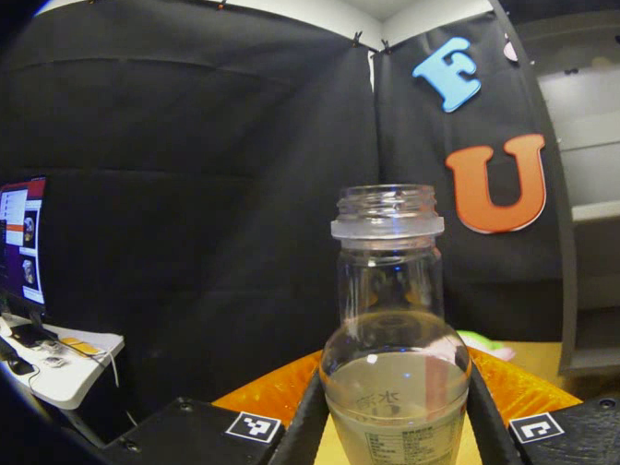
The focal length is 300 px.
(1) Compute the depth difference, point column 280, row 220 minus point column 172, row 287. Use cm. Return JSON.
Solution: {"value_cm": 11.2}
(2) Which one's further back, point column 571, row 53 or point column 193, row 252? Return JSON.
Solution: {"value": "point column 193, row 252"}
(3) Range to point column 351, row 233? Use cm. Return JSON.
Solution: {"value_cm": 9.3}
(4) What distance separates point column 535, row 47 from the camera? Use cm. Return JSON.
Solution: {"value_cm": 37.1}
(5) 70 centimeters — is point column 572, row 184 closer than that to the camera? Return JSON.
Solution: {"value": true}
(6) Point column 572, row 184 is how far from point column 280, row 220? Use cm. Return JSON.
Solution: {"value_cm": 65.8}
(7) Point column 172, row 287 and point column 535, row 47: distance? Use cm. Return JSON.
Solution: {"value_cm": 102.0}
